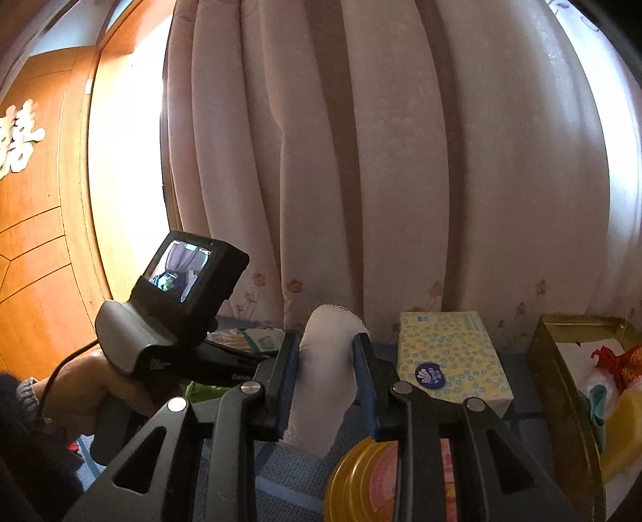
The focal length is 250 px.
### Let me check the distance from point (238, 112) to the white gauze roll located at (325, 373). Answer in a sentence.
The direct distance between point (238, 112) and the white gauze roll located at (325, 373) works out to 11.2 inches.

### For the white gauze roll located at (325, 373) and point (149, 296), whose distance to the camera is larger? Answer in a sentence.
Checking the white gauze roll located at (325, 373) against point (149, 296), the farther from the camera turns out to be point (149, 296).

### Quick one: point (473, 352) nearer the lens than point (238, 112)? Write 1 for yes and 0 for no.
1

### What's nearer the camera in this picture, point (510, 204) or point (440, 291)? Answer in a sentence.
Out of point (510, 204) and point (440, 291), closest to the camera is point (510, 204).

### In this picture, how far from the camera is point (490, 157)? Answer in a sentence.
The camera depth at point (490, 157) is 6.8 inches.

### Tell me how far it is between point (510, 204) and point (473, 352). Answer in a sentence.
A string stretched from point (510, 204) to point (473, 352) would measure 5.7 inches.

### What's the depth to point (351, 100)? Answer in a sentence.
In this image, the depth of point (351, 100) is roughly 7.6 inches.

